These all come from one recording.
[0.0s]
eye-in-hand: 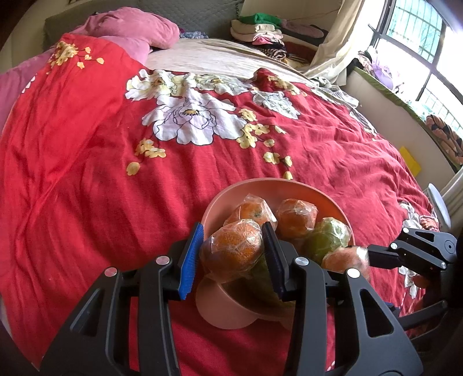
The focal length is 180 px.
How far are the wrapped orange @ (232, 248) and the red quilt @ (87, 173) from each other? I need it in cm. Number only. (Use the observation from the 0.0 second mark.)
17.4
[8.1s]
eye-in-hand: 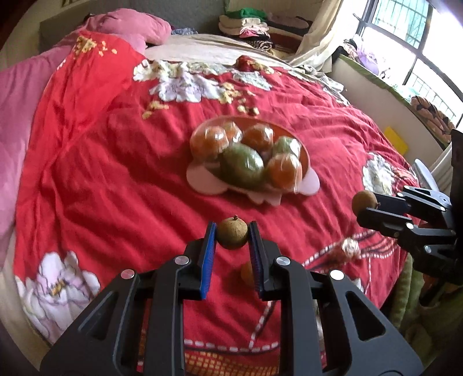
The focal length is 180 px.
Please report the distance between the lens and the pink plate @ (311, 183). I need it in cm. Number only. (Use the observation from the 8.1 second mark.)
20.3
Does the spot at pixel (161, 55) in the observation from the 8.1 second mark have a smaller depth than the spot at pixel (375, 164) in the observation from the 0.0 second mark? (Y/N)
N.
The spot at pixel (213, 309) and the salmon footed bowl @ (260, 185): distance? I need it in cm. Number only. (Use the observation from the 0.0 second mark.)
12.0
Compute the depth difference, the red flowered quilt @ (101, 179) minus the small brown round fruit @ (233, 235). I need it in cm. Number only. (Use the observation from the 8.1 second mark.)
5.4
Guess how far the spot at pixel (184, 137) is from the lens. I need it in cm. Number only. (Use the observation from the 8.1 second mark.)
21.6
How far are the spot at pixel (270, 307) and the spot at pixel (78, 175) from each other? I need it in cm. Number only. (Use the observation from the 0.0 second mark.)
22.8
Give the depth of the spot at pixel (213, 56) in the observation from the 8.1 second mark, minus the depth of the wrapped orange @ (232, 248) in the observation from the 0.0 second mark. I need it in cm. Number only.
50.8
